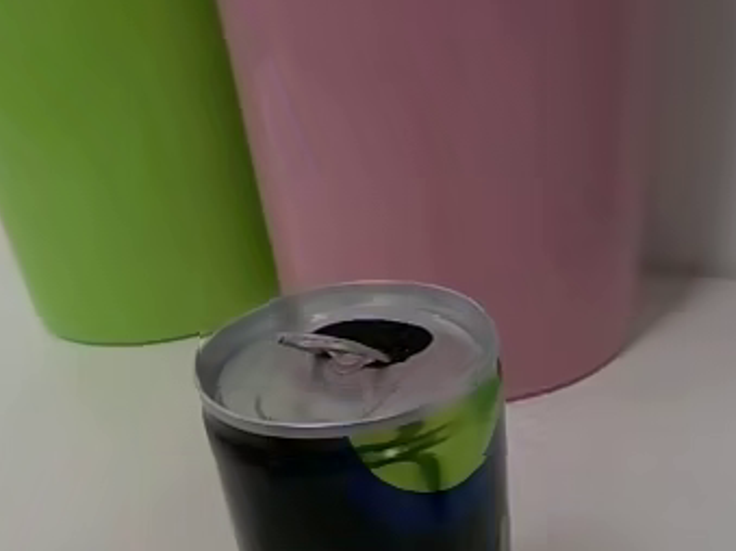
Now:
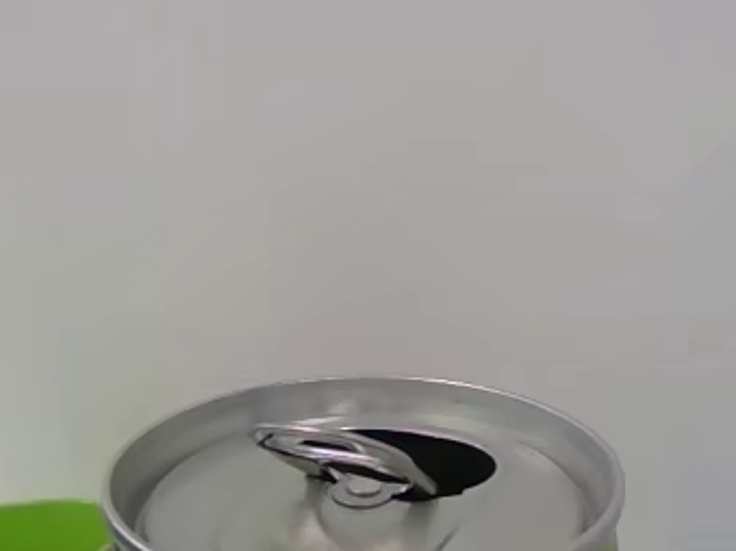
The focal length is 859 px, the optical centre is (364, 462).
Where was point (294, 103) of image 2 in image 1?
out of view
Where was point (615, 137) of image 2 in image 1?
out of view
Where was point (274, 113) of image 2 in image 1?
out of view
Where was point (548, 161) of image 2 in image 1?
out of view
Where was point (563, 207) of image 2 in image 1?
out of view
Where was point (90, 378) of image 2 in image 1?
out of view
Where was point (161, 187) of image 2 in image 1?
out of view
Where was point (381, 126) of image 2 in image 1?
out of view
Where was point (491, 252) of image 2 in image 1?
out of view
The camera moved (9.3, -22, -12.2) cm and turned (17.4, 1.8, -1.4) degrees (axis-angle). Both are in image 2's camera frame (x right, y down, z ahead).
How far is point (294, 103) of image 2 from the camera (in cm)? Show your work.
Match in image 1: out of view, so can't triangulate
Depth by eye: about 41.3 cm
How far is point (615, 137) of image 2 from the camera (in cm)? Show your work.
Match in image 1: out of view, so can't triangulate
Depth by eye: about 35.6 cm
